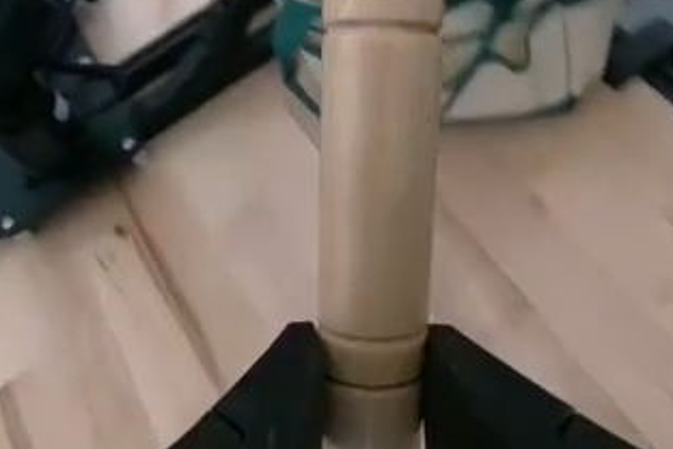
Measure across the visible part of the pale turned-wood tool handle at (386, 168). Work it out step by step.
Actual size ≈ 1.6 cm
Endpoints: (323, 167), (435, 170)
Size in the image = √((435 − 323)² + (170 − 167)²) = 112 px
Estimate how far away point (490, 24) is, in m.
0.355
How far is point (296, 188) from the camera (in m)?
0.487
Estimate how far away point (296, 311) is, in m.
0.443
